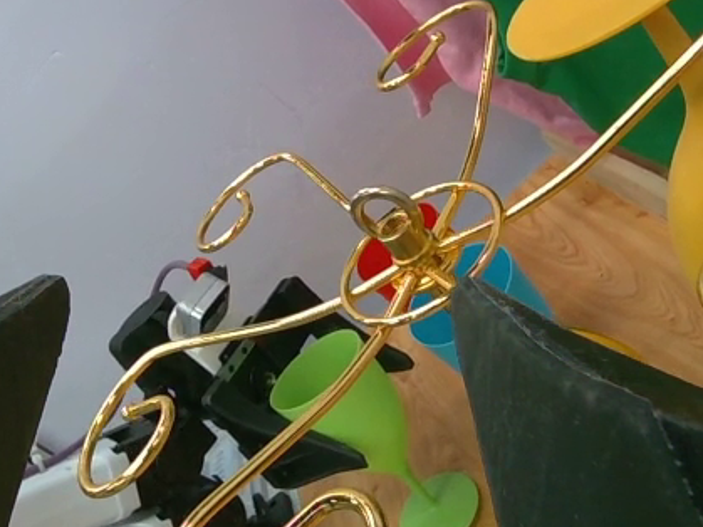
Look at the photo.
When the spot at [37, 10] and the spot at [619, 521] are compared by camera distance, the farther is the spot at [37, 10].
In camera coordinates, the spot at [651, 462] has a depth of 3.0 inches.
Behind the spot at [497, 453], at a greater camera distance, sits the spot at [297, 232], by 27.3 inches.
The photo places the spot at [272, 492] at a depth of 27.3 inches.
